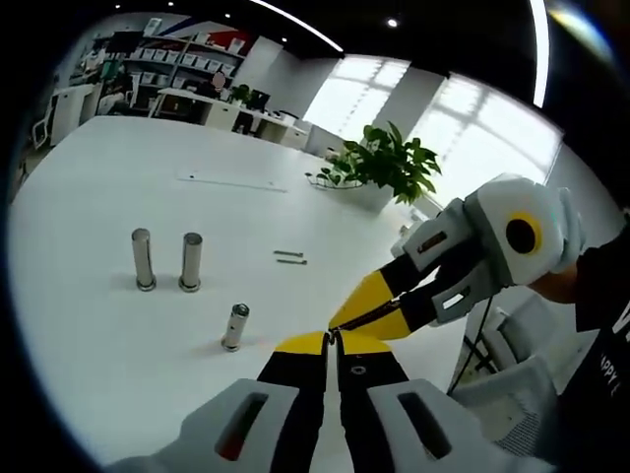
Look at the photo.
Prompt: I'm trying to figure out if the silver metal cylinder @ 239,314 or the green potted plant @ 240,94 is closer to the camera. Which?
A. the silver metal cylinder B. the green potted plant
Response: A. the silver metal cylinder

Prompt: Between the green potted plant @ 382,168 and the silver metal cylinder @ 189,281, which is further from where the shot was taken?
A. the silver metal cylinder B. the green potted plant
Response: B. the green potted plant

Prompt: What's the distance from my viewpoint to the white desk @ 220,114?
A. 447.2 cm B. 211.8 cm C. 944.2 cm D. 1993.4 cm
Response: B. 211.8 cm

